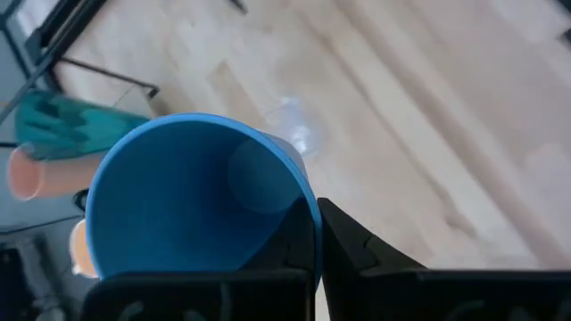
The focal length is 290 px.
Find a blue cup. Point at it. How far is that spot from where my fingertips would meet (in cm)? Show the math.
Where the fingertips would meet: pixel (314, 213), depth ≈ 11.0 cm
Blue cup: pixel (199, 184), depth ≈ 15.5 cm
Ahead = object depth - fingertip depth = 15.5 - 11.0 = 4.5 cm
Right of the fingertips ≈ -5.8 cm
Down from the fingertips ≈ -0.8 cm
Total distance = sqrt(ahead^2 + right^2 + down^2) = sqrt(4.5^2 + (-5.8)^2 + (-0.8)^2) = 7.4 cm
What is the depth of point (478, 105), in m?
0.360
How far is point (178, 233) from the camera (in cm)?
13.3
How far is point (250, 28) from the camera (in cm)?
47.1
